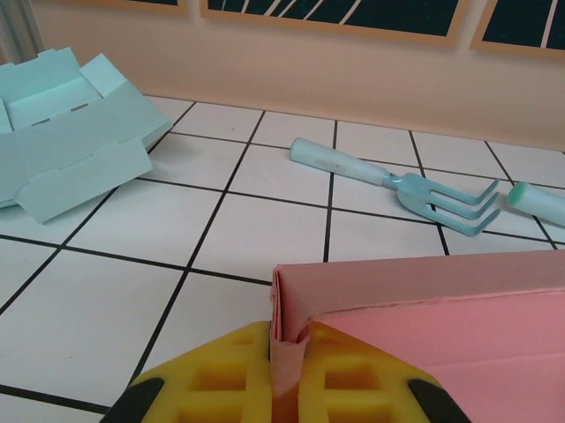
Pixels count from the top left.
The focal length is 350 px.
In terms of depth, which comes first from the camera: the spot at column 387, row 191 or the spot at column 534, row 104?
spot at column 387, row 191
I need to know: is the spot at column 162, row 102 nearer the camera than the spot at column 78, row 136 is? Answer yes or no.
No
Is the spot at column 135, row 54 at a shallower depth than the spot at column 83, row 145? Answer yes or no.
No
Quick check: how far is the spot at column 534, row 104 from the spot at column 83, row 145, in cm? Number only.
55.2
How far from the camera would you say the spot at column 464, row 132 is, in cm? Number only.
49.3
Estimate the true distance between the spot at column 162, row 102 and the spot at column 135, row 54. Answer in cm. Number only.
9.4
How far does the spot at column 78, row 136 sit from the spot at column 464, row 132, in cm? Number only.
49.3
